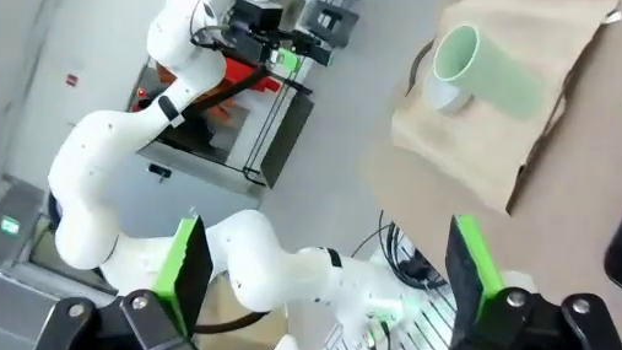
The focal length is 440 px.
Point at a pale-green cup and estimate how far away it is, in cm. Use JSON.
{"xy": [477, 65], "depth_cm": 55.7}
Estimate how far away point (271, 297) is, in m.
0.741
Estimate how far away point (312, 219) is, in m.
3.099
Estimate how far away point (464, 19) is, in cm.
86.9
